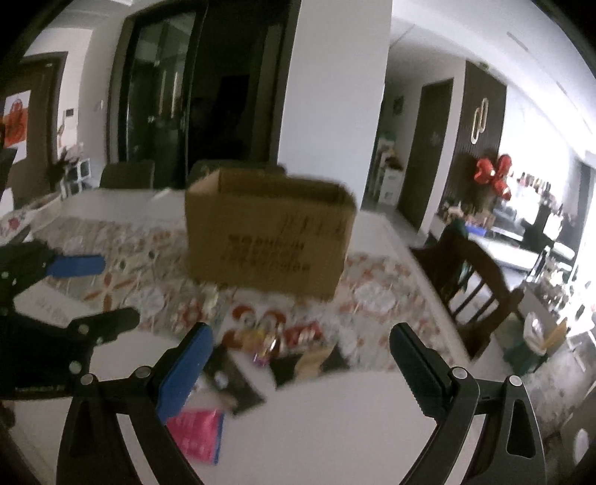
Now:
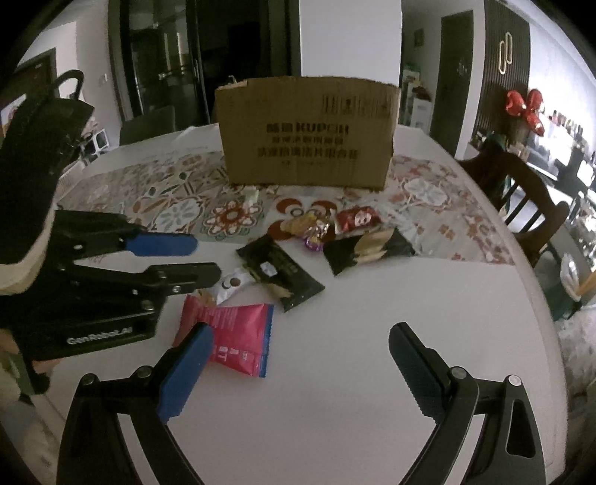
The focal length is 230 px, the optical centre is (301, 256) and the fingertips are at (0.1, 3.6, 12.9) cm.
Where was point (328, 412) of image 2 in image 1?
out of view
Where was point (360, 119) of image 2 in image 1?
[315, 238]
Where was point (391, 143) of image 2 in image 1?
[343, 259]
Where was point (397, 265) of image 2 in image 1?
[334, 379]
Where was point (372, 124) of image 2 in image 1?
[325, 243]
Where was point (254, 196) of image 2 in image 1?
[214, 298]
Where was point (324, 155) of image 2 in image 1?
[279, 267]
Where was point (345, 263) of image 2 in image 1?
[285, 379]
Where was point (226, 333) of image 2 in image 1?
[186, 431]
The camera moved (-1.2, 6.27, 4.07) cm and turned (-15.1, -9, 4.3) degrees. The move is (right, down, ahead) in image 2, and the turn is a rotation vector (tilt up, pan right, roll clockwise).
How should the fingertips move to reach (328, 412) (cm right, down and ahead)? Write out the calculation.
Match in image 1: out of view, so can't triangulate
Estimated depth ≈ 13.0 cm
Right of the camera ≈ 1.8 cm
Down from the camera ≈ 10.5 cm
Offset = (right, down, depth) - fingertips = (1.8, 10.5, 13.0) - (0.1, 3.6, 12.9) = (1.7, 6.9, 0.1) cm
Between the fingers? no
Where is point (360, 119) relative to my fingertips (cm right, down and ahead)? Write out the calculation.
Match in image 1: (315, 238)
Lens distortion: too large to triangulate
Estimated depth ≈ 23.3 cm
Right of the camera ≈ 7.1 cm
Down from the camera ≈ -16.4 cm
Offset = (right, down, depth) - fingertips = (7.1, -16.4, 23.3) - (0.1, 3.6, 12.9) = (7.0, -20.0, 10.4) cm
Between the fingers? no
